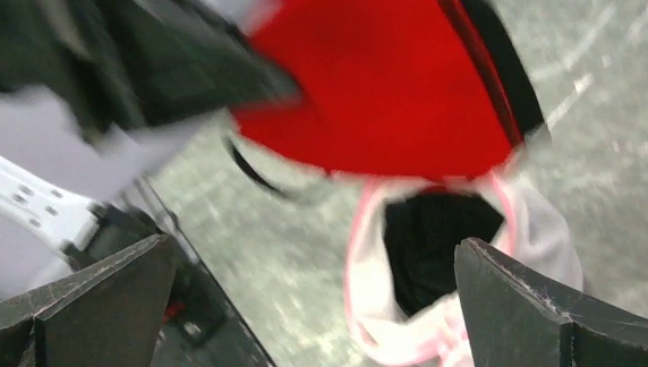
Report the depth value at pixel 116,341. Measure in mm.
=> Somewhere near 109 mm.
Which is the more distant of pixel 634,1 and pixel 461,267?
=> The farther one is pixel 634,1.
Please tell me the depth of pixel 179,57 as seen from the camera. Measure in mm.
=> Maybe 231 mm.
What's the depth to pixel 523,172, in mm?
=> About 470 mm.
